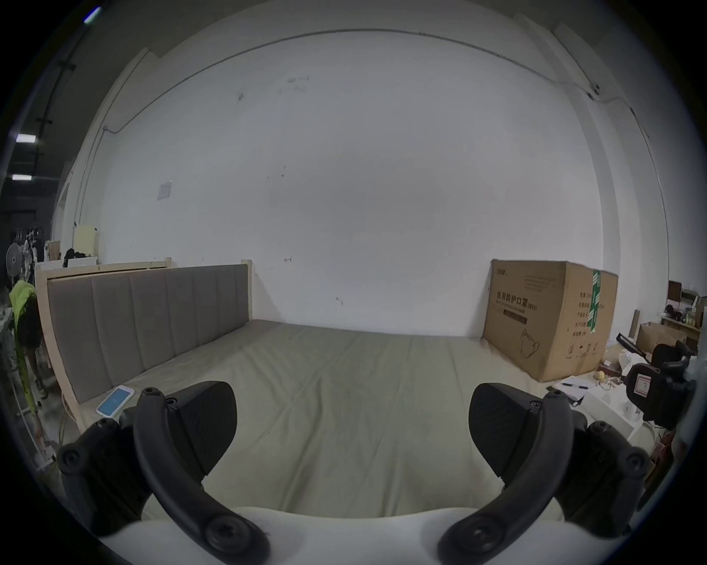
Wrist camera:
What is the distance between the camera and point x=222, y=177? A rough figure will do.
48 inches.
How far from the camera would you say point x=383, y=102 is? A rough figure will do.
42 inches.
Estimate how far from the lens point x=512, y=252 is. A rough figure will do.
43 inches.
What's the depth of point x=179, y=272 in this frame? A rough figure will do.
26 inches.
At what distance from the camera does point x=328, y=390 appear? A rough figure will do.
23 inches.
